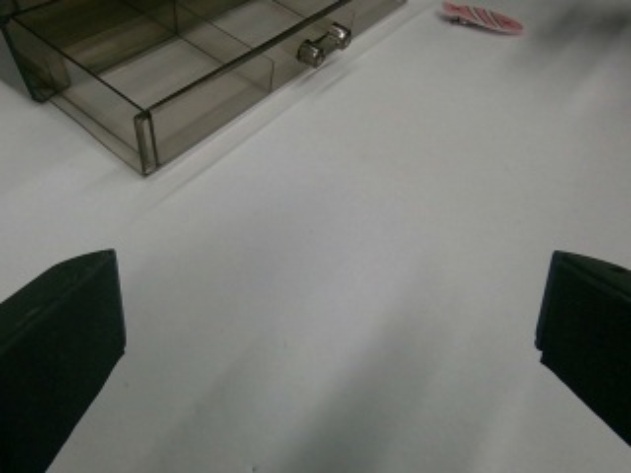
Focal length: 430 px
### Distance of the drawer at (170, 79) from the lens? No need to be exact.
~21 cm

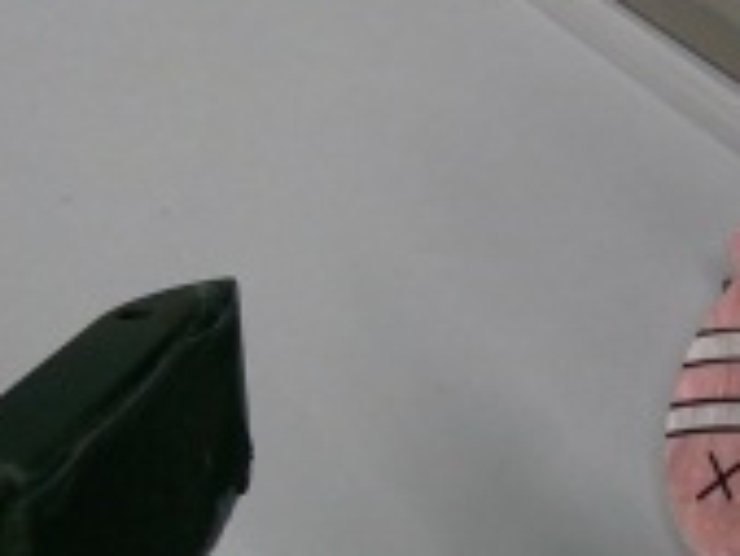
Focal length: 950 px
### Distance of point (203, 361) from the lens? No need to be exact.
~8 cm

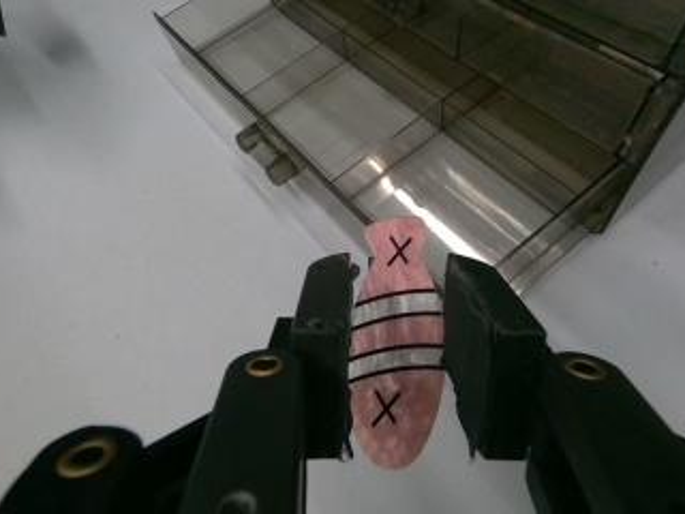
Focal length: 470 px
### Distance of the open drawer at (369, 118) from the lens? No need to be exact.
~22 cm

